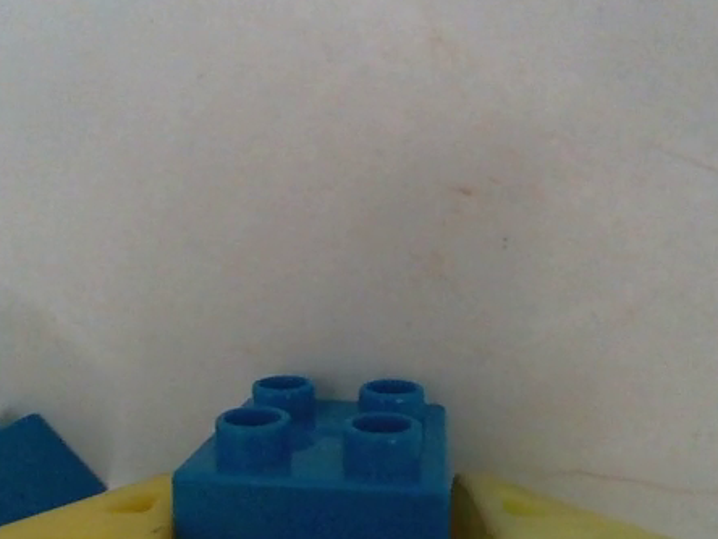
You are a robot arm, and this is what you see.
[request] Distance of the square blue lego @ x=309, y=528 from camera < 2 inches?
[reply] No
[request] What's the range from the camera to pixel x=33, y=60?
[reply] 4.0 inches
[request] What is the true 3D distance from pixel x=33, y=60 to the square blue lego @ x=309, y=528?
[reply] 3.4 inches
